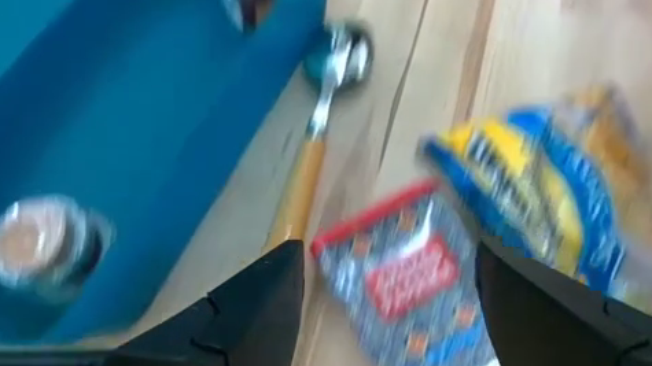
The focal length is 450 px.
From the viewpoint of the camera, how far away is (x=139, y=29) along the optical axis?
299 millimetres

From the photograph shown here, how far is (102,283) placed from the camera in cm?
17.1

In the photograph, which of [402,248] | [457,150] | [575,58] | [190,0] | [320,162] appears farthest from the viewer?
[190,0]

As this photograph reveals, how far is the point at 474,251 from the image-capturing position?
184 millimetres

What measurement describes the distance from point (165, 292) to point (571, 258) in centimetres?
19.6

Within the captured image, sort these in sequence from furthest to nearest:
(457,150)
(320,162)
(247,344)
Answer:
(320,162), (457,150), (247,344)

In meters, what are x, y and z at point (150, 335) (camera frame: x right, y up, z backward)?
(-0.025, -0.021, -0.064)

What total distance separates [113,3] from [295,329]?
29.7cm

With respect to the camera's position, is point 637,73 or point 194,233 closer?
point 194,233

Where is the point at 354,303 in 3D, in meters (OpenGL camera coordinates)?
(0.012, -0.049, -0.180)

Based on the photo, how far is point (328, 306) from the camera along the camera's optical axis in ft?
0.728

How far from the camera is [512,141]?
0.209 m

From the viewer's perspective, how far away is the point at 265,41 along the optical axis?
0.220m

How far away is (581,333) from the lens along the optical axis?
64mm

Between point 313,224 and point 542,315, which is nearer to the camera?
point 542,315

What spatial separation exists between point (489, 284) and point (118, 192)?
0.717 ft

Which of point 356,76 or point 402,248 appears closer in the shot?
point 402,248

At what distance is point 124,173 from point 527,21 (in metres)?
0.270

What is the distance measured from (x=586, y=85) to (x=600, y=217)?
4.19 inches

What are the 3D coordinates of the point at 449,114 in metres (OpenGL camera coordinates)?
(0.074, 0.041, -0.262)

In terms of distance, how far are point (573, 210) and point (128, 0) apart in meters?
0.305

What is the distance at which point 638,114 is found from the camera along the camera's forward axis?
0.836 feet

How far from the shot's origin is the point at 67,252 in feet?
0.599
